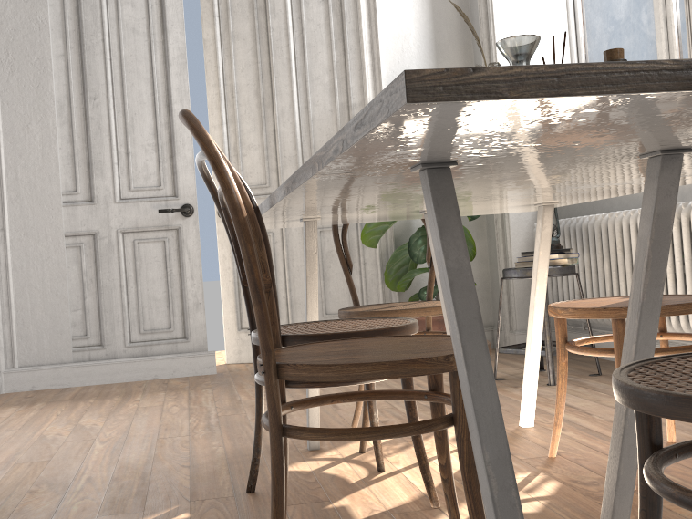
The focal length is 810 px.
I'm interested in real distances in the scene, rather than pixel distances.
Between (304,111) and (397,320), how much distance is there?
10.4ft

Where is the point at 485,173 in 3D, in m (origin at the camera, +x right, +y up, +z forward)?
(0.24, 0.15, 1.41)

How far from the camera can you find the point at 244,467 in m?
2.50

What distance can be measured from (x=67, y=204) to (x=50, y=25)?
107 cm

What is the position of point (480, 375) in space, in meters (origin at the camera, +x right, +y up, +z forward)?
(0.18, -0.15, 1.08)

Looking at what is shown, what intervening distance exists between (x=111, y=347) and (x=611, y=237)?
2828 mm

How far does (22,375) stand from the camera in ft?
15.0

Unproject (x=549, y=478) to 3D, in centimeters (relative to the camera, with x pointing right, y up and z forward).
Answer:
(54, -58, 219)

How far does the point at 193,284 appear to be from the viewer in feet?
15.8

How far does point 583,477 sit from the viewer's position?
85.8 inches

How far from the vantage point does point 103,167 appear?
472 centimetres

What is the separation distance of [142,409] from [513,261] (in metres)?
2.31

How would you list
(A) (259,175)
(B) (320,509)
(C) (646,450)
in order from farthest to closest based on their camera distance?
(A) (259,175)
(B) (320,509)
(C) (646,450)

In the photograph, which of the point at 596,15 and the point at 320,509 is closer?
the point at 320,509

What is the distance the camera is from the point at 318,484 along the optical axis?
88.9 inches

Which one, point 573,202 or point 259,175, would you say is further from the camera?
point 259,175

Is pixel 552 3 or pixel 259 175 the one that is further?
pixel 259 175

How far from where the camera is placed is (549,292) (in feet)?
14.9

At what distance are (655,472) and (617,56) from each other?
2.98 ft

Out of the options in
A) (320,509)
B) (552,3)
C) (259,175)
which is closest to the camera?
(320,509)

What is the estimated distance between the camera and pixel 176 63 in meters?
4.81

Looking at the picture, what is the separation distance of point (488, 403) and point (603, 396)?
242cm

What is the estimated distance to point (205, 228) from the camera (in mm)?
45616
